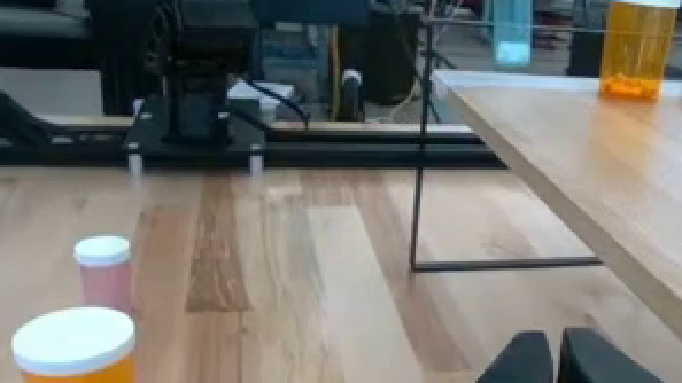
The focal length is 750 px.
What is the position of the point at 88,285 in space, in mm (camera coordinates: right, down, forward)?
(-132, 51, 425)

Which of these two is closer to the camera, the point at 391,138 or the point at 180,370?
the point at 180,370

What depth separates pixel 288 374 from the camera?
41.8 cm

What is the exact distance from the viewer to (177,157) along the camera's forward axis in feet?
2.415

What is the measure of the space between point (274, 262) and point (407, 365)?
0.534ft

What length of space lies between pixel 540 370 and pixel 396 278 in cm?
45.4

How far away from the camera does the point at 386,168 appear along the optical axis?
30.75 inches

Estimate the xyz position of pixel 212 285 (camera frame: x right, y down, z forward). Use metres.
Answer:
(-0.083, 0.064, 0.520)

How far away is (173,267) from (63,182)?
0.696ft

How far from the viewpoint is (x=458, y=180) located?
2.467 ft

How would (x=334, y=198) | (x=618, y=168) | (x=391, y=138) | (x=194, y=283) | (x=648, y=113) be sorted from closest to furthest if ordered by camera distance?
(x=618, y=168) → (x=648, y=113) → (x=194, y=283) → (x=334, y=198) → (x=391, y=138)

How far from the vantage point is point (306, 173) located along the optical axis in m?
0.756

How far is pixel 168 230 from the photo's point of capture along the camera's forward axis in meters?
0.607

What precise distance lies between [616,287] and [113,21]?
824mm

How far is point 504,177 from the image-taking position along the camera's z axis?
76.7cm

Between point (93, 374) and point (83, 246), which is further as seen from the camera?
point (83, 246)

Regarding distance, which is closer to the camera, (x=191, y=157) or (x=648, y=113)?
(x=648, y=113)

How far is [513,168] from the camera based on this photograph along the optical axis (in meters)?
0.333

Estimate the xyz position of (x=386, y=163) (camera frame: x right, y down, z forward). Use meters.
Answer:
(0.050, -0.028, 0.783)

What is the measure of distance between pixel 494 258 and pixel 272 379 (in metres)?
0.230

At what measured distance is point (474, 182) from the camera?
2.448ft

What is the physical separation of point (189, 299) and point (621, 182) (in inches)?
12.05

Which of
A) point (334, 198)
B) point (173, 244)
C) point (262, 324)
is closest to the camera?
point (262, 324)
